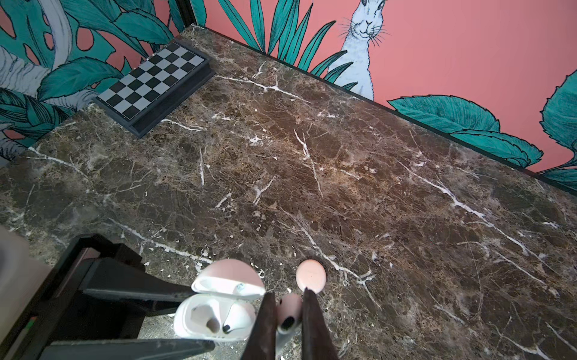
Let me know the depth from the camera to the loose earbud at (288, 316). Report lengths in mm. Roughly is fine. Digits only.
88
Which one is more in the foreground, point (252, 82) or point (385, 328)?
point (385, 328)
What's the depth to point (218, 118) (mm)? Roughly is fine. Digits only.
476
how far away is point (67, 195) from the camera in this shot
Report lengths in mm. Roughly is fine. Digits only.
391
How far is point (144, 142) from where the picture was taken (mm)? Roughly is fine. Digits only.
446
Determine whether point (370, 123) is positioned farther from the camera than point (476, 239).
yep
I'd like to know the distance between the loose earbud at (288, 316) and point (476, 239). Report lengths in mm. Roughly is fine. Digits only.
461
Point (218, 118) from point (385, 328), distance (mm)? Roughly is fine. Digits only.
502
